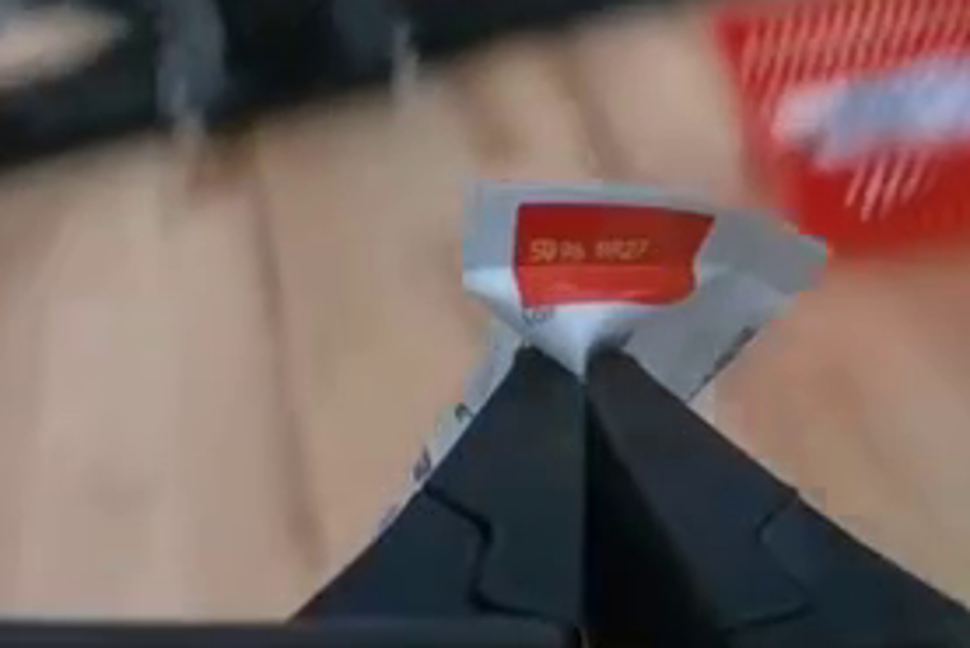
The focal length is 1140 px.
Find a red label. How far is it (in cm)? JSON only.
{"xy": [597, 250], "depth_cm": 11.0}
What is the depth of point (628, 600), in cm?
7.8
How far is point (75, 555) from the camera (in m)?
0.35
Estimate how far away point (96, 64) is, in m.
0.58
